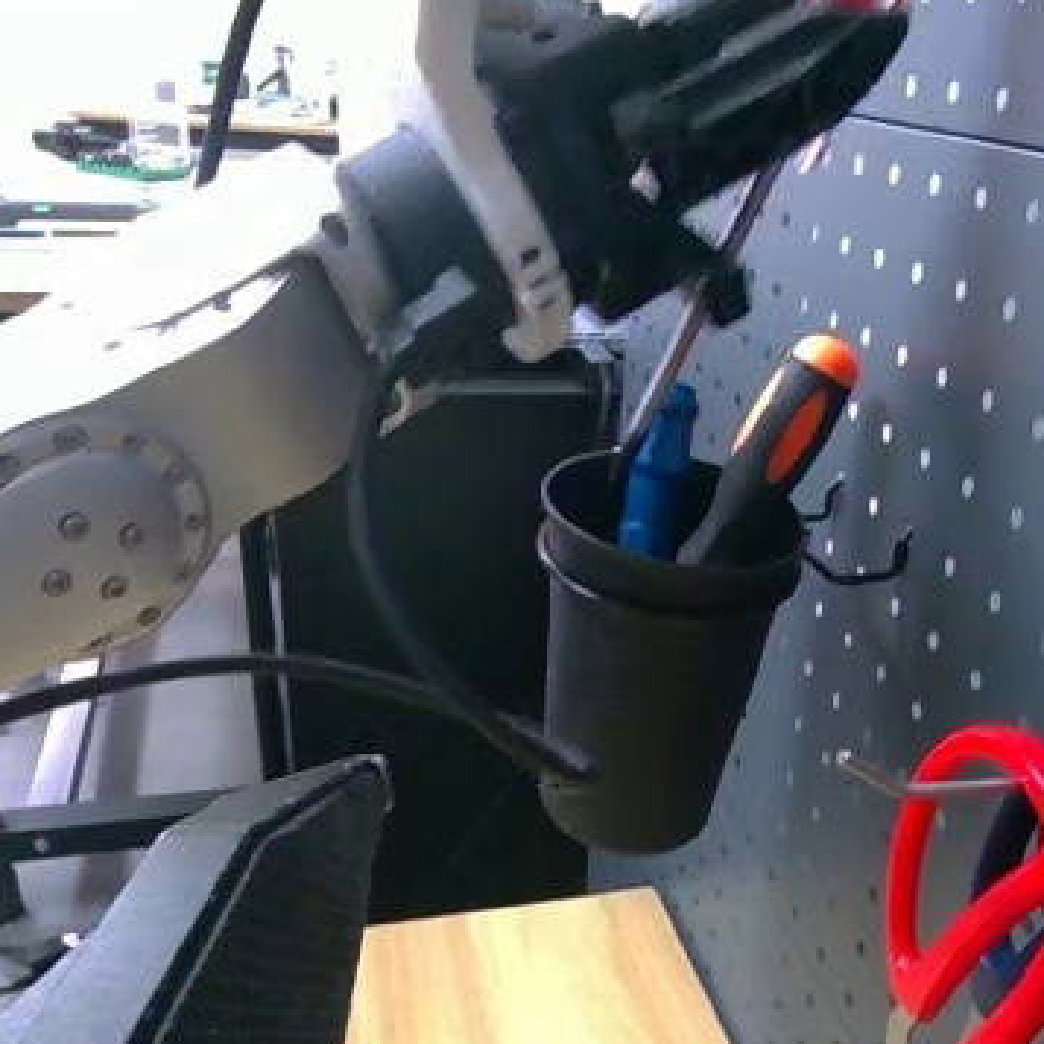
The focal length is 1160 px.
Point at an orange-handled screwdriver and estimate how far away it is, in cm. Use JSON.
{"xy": [788, 428], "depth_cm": 34.2}
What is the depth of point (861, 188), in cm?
35.2
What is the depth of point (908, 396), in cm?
33.5
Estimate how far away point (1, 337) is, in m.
0.24
